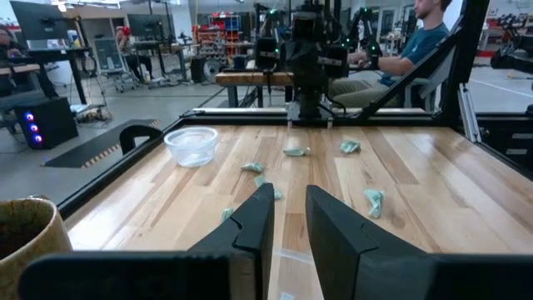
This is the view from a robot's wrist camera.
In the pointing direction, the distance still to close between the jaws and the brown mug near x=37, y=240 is 2.3 in.
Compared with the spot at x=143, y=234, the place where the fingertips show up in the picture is higher.
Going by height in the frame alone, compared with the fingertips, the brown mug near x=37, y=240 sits lower.
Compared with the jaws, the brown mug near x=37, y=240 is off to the left.
